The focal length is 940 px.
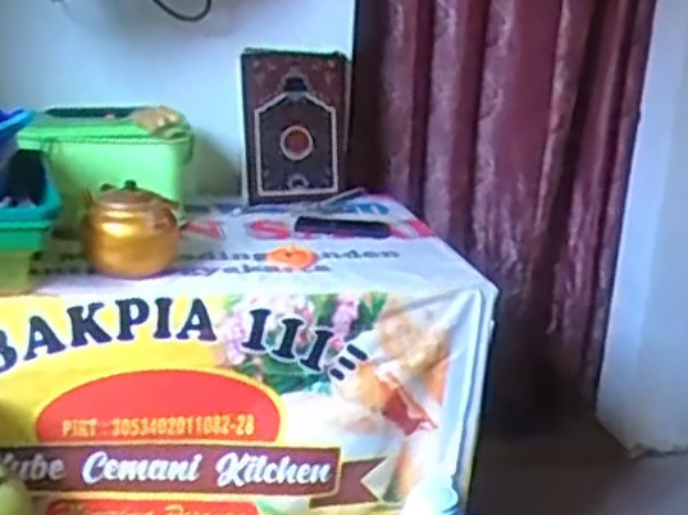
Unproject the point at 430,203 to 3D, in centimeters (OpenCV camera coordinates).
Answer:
(19.2, -12.0, 207.1)

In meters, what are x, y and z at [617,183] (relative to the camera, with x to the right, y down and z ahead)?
(0.638, -0.173, 2.195)

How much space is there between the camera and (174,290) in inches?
51.87

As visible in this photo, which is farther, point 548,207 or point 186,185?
point 548,207

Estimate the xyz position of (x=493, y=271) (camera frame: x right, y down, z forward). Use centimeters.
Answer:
(34.7, 3.4, 218.0)

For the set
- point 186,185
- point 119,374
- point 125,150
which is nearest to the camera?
point 119,374

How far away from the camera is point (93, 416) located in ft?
4.416

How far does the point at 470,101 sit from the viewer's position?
2086 millimetres

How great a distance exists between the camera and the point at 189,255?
1.449 metres

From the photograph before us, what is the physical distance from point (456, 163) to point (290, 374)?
0.891 meters

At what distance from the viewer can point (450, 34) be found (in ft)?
6.496

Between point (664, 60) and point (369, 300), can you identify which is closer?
point (369, 300)

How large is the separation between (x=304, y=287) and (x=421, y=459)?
338mm

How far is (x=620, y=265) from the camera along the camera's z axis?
2236 millimetres

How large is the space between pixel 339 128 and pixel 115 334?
2.280 feet

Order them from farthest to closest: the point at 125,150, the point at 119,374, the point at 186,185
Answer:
the point at 186,185 → the point at 125,150 → the point at 119,374

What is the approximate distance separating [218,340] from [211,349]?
1.9cm

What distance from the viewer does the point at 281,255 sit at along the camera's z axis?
1.479m

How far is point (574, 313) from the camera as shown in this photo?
7.480 feet

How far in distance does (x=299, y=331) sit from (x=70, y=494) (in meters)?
0.425

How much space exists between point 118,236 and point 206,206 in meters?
0.358

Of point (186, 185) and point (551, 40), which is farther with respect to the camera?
point (551, 40)

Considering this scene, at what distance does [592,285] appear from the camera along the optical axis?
224.3 centimetres
